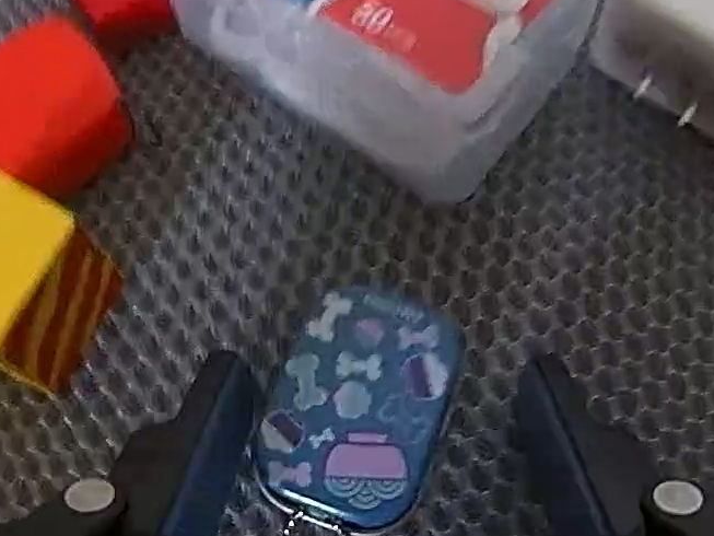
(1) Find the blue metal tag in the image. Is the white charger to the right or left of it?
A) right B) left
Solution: A
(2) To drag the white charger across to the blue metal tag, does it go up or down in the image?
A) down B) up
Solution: A
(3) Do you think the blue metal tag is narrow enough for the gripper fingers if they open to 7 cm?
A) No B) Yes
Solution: B
